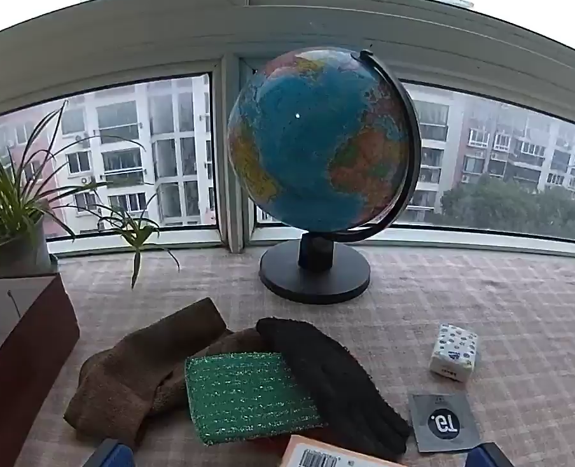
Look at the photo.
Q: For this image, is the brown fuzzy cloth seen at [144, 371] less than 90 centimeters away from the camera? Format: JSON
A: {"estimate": true}
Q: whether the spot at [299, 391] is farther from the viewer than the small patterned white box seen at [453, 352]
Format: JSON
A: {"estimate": false}
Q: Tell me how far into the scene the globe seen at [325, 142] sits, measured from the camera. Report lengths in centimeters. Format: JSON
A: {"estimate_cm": 40.0}
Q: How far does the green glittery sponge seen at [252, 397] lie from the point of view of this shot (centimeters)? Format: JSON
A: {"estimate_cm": 31.0}
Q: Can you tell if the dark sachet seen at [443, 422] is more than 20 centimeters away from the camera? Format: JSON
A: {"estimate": true}
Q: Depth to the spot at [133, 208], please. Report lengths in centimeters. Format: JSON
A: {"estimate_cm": 69.6}
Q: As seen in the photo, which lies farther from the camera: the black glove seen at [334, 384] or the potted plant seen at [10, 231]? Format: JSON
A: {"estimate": "potted plant"}
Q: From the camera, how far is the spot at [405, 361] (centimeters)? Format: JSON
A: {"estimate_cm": 44.4}
